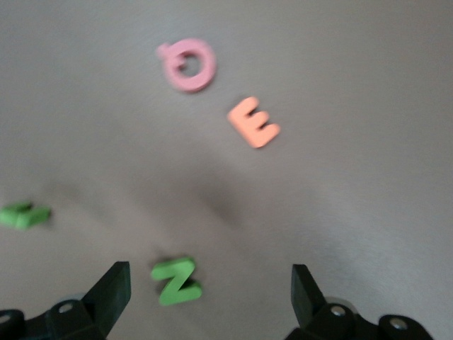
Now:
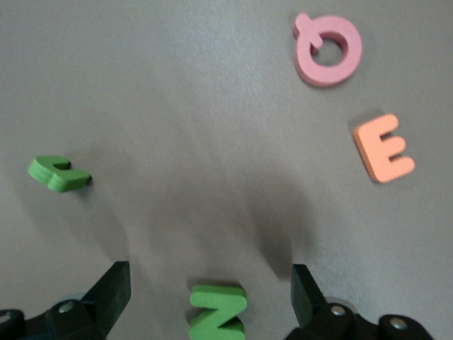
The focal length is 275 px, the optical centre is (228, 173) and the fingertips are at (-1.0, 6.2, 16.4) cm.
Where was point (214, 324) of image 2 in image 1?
[175, 288]
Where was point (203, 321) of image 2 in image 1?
[167, 289]
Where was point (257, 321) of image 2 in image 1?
[208, 276]
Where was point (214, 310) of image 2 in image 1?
[172, 278]
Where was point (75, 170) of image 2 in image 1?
[36, 207]
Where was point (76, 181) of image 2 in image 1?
[39, 216]
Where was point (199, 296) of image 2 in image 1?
[159, 271]
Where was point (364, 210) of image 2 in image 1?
[257, 170]
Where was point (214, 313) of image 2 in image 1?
[172, 280]
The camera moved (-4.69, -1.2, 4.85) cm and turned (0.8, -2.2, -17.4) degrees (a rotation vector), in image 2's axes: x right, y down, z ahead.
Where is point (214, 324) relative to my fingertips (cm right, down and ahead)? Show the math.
In image 1: (175, 288)
Lens distortion: small
Corrected for the turn = (175, 288) rotated by (-0.8, 2.2, 17.4) degrees = (153, 272)
Shift in x = 153 - 214 = -61 px
Pixels from centre = 153 - 228 = -75 px
Depth = (focal length * move right - pixels from centre * move ahead) / shift = (275 * (-4.69) - (-75) * 4.85) / (-61) = (-1289.75 - (-363.75)) / (-61) = -926 / (-61) = 15.2 cm
Right of the camera: about -0.8 cm
Down from the camera: about 8.5 cm
From the fingertips = (right, down, depth) - fingertips = (-0.8, 8.5, 15.2) - (-1.0, 6.2, 16.4) = (0.2, 2.3, -1.2) cm
Between the fingers? no
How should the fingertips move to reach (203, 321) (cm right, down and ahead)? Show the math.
In image 1: (167, 289)
Lens distortion: small
Corrected for the turn = (167, 289) rotated by (-0.8, 2.2, 17.4) degrees = (145, 270)
Shift in x = 145 - 203 = -58 px
Pixels from centre = 145 - 228 = -83 px
Depth = (focal length * move right - pixels from centre * move ahead) / shift = (275 * (-4.69) - (-83) * 4.85) / (-58) = (-1289.75 - (-402.55)) / (-58) = -887.2 / (-58) = 15.3 cm
Right of the camera: about -1.4 cm
Down from the camera: about 8.4 cm
From the fingertips = (right, down, depth) - fingertips = (-1.4, 8.4, 15.3) - (-1.0, 6.2, 16.4) = (-0.4, 2.2, -1.1) cm
Between the fingers? no
